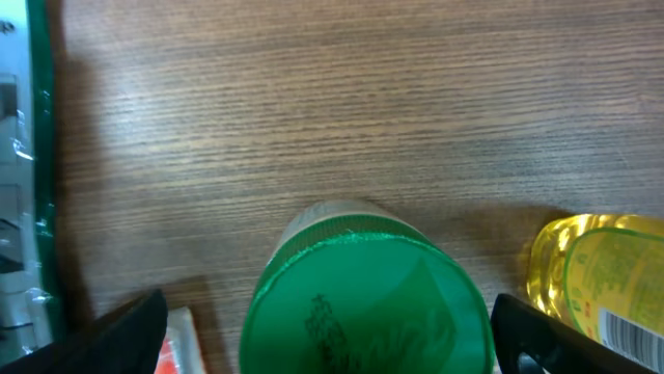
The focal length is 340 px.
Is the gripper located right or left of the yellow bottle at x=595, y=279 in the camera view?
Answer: Left.
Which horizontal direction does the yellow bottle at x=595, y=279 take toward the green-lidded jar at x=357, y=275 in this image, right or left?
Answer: Left.
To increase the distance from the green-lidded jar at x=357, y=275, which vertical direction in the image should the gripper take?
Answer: Down.
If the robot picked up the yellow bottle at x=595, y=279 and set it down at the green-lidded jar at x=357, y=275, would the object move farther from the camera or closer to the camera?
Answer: Closer.
